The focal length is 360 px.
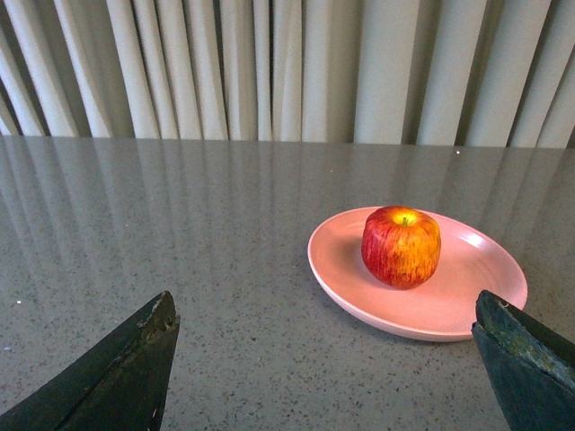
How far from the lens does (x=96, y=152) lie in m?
0.657

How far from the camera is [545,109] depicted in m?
0.682

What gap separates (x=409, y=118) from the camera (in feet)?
2.376

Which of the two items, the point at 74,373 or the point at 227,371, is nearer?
the point at 74,373

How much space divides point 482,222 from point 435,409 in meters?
0.298

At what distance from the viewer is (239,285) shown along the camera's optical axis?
340 mm

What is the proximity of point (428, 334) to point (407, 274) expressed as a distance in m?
0.061

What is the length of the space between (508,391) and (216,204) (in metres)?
0.432

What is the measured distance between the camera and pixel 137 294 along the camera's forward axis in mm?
327

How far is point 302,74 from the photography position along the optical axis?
0.664 metres

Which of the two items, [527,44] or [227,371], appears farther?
[527,44]

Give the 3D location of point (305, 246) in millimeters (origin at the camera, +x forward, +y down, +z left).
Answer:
(399, 28, -20)

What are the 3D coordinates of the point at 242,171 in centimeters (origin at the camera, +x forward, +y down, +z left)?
(59.1, -8.0, 7.4)

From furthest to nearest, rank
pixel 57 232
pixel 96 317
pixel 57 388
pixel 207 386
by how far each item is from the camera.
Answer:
pixel 57 232
pixel 96 317
pixel 207 386
pixel 57 388

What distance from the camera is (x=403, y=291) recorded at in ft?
1.082

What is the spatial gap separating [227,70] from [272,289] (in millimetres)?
482

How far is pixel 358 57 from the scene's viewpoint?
2.179ft

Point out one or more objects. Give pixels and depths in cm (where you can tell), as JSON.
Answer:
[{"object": "plate", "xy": [467, 302]}, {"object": "apple", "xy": [401, 247], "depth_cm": 29.7}]
